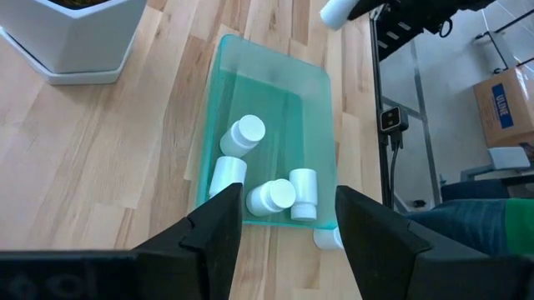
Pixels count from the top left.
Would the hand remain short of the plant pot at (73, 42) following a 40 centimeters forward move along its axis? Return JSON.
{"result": false}

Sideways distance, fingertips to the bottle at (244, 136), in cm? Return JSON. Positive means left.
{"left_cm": 4.1}

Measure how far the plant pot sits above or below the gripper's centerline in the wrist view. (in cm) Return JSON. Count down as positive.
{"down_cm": -6.6}

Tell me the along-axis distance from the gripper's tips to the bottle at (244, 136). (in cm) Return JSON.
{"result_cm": 21.9}

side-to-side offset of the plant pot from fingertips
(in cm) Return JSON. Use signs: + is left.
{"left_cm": 19.3}

